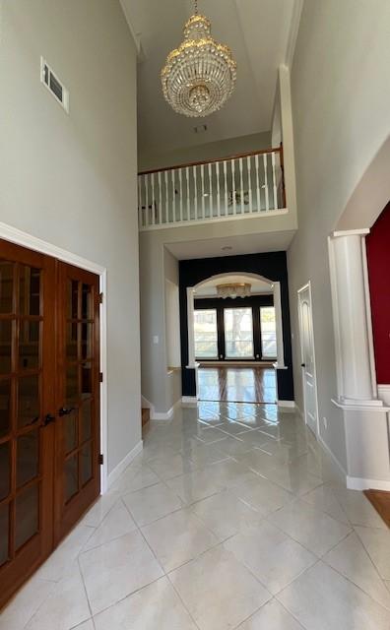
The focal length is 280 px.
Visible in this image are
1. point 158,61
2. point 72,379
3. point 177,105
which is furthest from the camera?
point 158,61

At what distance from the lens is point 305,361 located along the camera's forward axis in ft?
14.1

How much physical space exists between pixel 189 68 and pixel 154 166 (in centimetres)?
458

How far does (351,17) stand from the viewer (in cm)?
199

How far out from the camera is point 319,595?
1571 mm

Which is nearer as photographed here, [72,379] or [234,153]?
[72,379]

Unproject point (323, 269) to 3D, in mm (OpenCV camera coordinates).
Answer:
(1428, -509, 3074)

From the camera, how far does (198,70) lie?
256 centimetres

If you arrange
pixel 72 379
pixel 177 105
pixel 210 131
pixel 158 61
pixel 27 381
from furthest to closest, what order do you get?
pixel 210 131
pixel 158 61
pixel 177 105
pixel 72 379
pixel 27 381

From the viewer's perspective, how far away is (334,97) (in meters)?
2.43

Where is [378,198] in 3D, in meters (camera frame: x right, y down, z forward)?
(1.41, -0.90, 2.13)

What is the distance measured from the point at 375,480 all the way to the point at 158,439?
2.61 metres

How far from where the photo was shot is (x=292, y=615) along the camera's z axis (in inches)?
57.5

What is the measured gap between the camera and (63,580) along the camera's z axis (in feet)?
5.58

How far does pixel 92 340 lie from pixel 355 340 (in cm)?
249

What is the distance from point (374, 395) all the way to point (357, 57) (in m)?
2.68

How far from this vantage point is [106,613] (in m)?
1.49

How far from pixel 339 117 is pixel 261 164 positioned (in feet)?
10.7

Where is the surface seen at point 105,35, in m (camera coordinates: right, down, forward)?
(-0.98, -3.08, 3.05)

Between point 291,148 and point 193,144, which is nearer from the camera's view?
point 291,148

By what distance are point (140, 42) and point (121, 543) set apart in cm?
612

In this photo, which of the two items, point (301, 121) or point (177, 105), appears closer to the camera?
point (177, 105)

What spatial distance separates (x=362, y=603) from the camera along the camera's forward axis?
1.52 meters
